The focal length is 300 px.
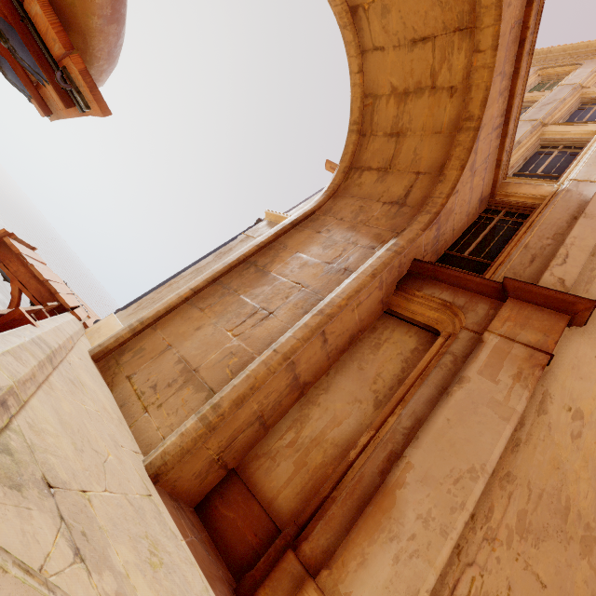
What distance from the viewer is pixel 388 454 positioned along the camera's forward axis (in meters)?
3.07

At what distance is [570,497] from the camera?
272 centimetres

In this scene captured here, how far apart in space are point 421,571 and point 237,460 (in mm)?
2182

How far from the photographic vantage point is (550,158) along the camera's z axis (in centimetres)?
773

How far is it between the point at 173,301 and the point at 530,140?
1007cm

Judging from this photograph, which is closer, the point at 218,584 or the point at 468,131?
the point at 218,584

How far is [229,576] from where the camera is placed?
2812mm

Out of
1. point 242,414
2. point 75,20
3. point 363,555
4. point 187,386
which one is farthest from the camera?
point 187,386

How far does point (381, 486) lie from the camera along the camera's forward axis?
2.83 m

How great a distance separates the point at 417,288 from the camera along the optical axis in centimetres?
477

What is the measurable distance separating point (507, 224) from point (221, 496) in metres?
7.01

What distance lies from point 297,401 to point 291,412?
0.54 feet

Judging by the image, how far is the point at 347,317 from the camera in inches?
169

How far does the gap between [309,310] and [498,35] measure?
16.0 ft

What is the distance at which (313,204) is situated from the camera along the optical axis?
663 cm

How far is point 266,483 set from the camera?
11.4 feet

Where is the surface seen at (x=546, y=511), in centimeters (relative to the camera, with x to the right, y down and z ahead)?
(221, 190, 265)

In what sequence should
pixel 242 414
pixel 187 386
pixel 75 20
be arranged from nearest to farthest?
pixel 75 20 → pixel 242 414 → pixel 187 386

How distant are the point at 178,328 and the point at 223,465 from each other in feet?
7.05

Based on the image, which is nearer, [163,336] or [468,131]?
[163,336]

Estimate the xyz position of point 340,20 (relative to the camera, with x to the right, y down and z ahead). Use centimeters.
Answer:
(79, -516, 553)

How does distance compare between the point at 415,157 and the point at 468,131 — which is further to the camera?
the point at 415,157

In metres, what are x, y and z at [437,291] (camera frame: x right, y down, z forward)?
(2.16, -0.11, 4.62)
